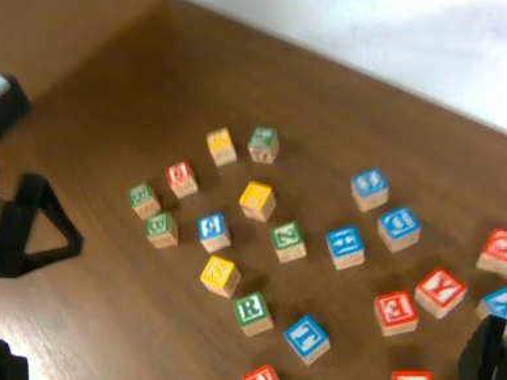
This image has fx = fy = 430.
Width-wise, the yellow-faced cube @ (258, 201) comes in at 1.6 in.
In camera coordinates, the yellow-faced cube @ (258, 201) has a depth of 19.7 in.
